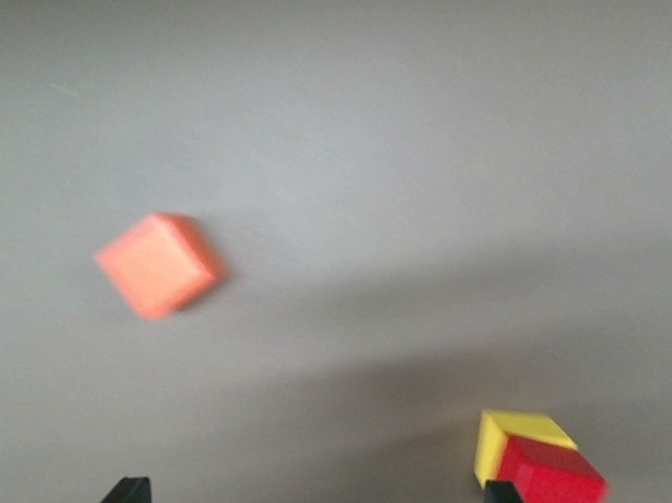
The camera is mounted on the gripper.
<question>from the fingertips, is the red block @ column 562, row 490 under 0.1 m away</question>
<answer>No.</answer>
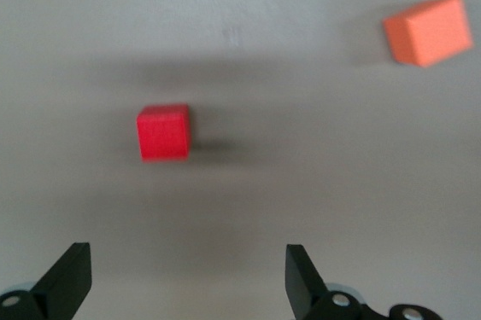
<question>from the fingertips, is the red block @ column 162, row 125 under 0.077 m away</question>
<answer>No.</answer>
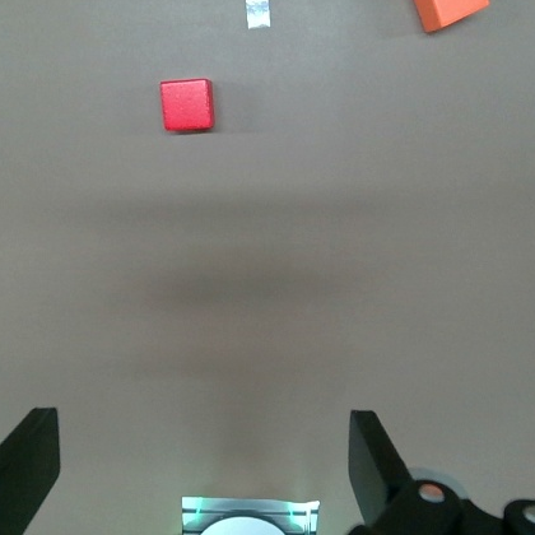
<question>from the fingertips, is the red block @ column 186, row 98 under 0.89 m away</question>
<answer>Yes.</answer>
